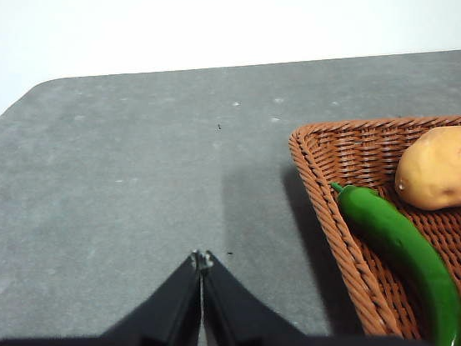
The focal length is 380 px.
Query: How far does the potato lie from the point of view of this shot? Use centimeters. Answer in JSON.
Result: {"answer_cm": 28.2}
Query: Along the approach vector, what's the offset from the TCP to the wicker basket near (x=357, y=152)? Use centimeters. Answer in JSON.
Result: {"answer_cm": 22.3}
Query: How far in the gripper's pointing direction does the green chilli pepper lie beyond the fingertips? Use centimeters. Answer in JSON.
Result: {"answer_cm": 11.2}
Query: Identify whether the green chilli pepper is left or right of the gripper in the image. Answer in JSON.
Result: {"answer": "right"}
